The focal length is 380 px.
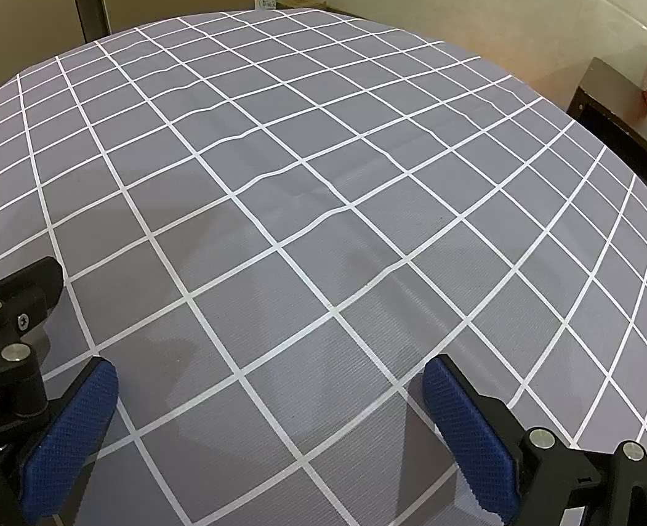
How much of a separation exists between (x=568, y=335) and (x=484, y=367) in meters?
0.05

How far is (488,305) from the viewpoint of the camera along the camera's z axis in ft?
0.46

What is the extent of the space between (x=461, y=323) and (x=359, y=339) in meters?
0.04

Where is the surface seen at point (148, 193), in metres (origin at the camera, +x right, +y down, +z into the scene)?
(-0.075, -0.030, 0.150)

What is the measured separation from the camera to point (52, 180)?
0.489ft

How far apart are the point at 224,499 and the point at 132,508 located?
28 millimetres

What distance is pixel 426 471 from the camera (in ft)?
0.33

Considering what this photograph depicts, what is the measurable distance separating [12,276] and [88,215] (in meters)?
0.06

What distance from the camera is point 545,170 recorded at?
0.20m

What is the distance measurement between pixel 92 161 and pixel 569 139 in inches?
12.05

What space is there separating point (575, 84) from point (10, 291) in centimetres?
113.6

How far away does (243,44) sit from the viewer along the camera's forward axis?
0.24 metres

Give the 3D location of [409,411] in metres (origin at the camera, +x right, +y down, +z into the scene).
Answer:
(0.028, 0.047, 0.112)

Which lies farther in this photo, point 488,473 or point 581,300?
point 581,300

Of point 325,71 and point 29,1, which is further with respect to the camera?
point 29,1

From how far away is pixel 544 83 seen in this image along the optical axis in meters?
0.83

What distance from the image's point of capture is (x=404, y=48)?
0.27 meters

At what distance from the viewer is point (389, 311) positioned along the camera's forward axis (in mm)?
132

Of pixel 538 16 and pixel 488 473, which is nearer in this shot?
pixel 488 473

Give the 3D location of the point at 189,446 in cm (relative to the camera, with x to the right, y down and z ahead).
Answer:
(-3.8, 5.5, 9.7)

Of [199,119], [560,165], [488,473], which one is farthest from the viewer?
[560,165]

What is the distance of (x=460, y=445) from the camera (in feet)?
0.29

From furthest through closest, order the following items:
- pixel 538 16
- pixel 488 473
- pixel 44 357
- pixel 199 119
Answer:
pixel 538 16 > pixel 199 119 > pixel 44 357 > pixel 488 473
